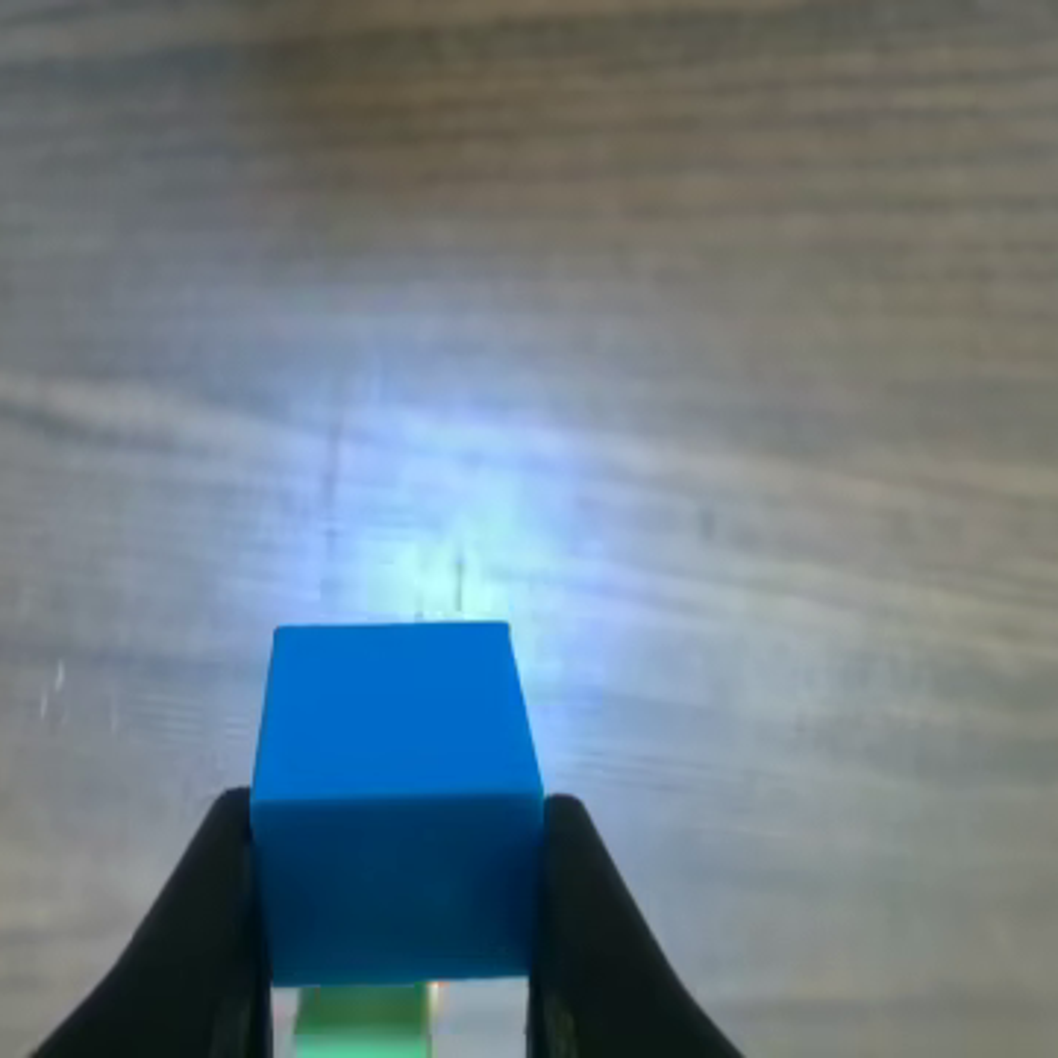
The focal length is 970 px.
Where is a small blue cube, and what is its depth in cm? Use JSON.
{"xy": [398, 792], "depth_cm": 8.3}
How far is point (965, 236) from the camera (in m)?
0.233
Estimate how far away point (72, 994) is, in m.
0.309
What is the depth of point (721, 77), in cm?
22.4
